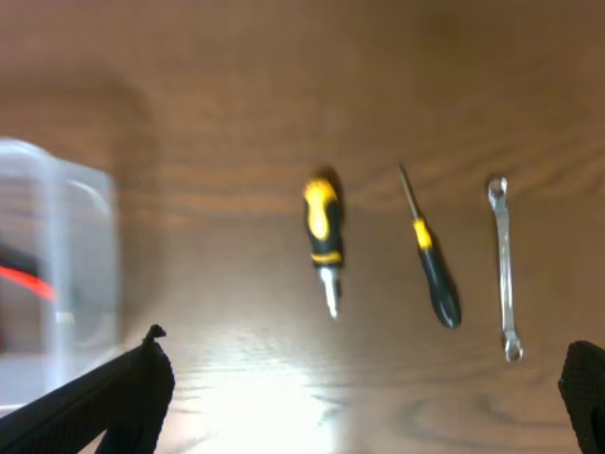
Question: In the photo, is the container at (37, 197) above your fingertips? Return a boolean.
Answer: True.

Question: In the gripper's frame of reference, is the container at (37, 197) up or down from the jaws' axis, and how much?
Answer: The gripper should go 56mm down.

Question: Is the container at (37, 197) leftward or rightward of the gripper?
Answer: Confirmed: left.

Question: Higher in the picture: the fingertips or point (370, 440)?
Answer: In the picture, the fingertips appear higher than point (370, 440).

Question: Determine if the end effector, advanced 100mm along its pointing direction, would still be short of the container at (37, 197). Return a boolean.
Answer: True

